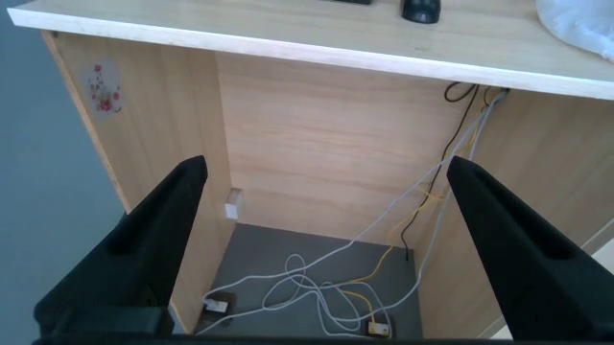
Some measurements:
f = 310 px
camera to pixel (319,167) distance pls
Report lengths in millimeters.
approximately 1138 mm

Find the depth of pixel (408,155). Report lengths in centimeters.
approximately 105.6 cm

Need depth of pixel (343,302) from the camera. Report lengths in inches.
approximately 47.1 in

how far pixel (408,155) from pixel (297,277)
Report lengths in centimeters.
approximately 62.6 cm

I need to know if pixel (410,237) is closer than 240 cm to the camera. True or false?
true

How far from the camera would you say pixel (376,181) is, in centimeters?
approximately 114.9 cm

